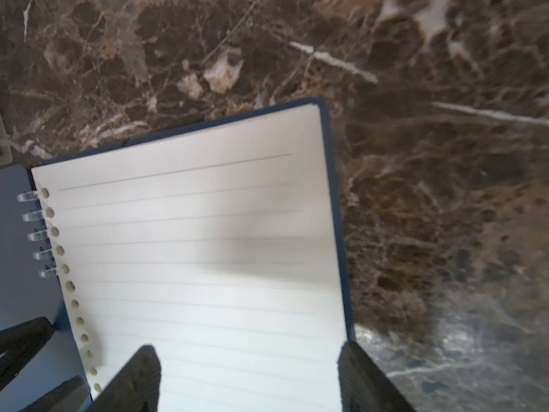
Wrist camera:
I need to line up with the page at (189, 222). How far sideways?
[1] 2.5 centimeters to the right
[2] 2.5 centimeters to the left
[2] 2.5 centimeters to the left
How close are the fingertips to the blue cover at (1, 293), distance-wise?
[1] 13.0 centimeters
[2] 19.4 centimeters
[2] 19.4 centimeters
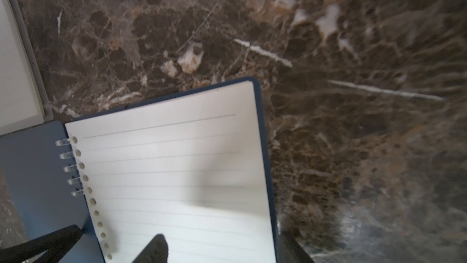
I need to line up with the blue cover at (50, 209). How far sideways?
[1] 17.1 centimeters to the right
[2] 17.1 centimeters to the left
[2] 17.1 centimeters to the left
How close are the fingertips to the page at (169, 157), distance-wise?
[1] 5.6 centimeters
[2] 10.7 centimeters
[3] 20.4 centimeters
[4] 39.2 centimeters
[1] 5.6 centimeters
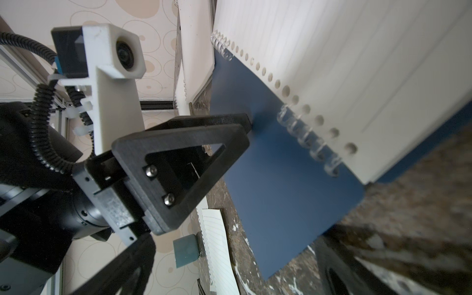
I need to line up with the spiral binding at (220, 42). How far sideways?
1.8 centimeters to the left
